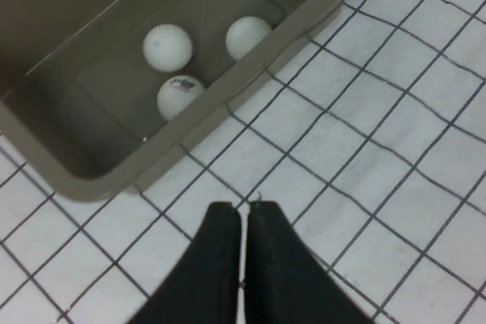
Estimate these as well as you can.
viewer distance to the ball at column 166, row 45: 46.8 centimetres
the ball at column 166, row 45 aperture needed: 4.1 centimetres
